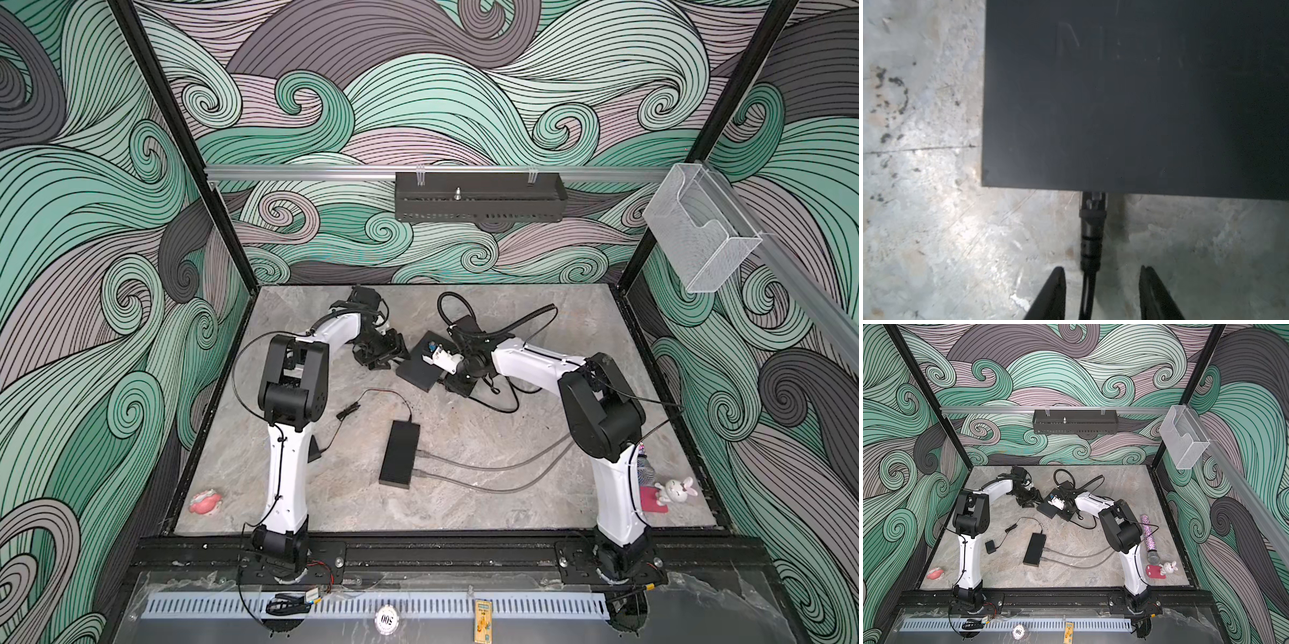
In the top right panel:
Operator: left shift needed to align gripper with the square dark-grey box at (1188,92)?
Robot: nope
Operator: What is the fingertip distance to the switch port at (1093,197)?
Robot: ~3.4 cm
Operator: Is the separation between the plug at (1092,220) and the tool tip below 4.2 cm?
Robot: yep
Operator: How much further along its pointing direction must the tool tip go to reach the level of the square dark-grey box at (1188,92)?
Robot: ~2.3 cm
